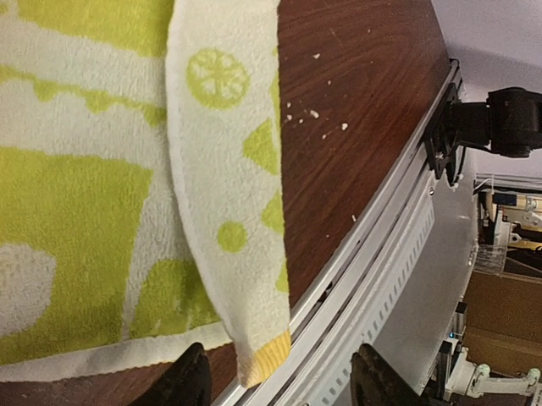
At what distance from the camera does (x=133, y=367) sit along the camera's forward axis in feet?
0.348

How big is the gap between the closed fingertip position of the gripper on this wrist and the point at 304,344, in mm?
103

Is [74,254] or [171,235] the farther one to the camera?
[171,235]

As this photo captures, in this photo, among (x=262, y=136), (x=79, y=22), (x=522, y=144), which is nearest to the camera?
(x=79, y=22)

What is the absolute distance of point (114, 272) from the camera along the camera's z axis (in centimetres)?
9.8

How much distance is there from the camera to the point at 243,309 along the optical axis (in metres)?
0.125

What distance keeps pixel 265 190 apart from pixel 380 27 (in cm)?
21.4

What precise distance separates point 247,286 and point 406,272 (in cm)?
22.5

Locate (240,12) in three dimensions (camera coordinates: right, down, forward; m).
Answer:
(-0.019, -0.100, 0.118)

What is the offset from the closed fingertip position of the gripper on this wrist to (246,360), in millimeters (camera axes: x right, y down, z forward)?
(-16, 18, 29)

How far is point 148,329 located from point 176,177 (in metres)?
0.069

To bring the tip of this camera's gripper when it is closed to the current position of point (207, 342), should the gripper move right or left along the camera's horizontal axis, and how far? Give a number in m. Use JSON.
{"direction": "left", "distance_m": 0.037}

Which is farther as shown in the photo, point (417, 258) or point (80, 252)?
point (417, 258)

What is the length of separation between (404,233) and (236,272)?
0.673 feet

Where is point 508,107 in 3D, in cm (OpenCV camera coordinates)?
(27.7, -12.5, 25.0)

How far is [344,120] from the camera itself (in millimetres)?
191

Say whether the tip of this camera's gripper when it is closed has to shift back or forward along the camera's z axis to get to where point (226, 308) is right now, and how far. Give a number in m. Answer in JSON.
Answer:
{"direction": "forward", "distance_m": 0.027}

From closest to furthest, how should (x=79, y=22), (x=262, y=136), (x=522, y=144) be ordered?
(x=79, y=22) < (x=262, y=136) < (x=522, y=144)

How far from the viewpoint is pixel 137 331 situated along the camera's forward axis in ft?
0.352

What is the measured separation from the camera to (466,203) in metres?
0.494

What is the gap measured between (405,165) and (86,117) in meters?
0.270

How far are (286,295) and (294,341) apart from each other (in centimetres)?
5.9

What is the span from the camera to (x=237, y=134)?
0.413 feet

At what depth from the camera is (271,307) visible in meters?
0.135

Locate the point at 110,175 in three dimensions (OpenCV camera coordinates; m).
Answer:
(-0.063, -0.014, 0.094)

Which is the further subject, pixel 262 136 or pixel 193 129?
pixel 262 136

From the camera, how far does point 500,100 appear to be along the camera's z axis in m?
0.260
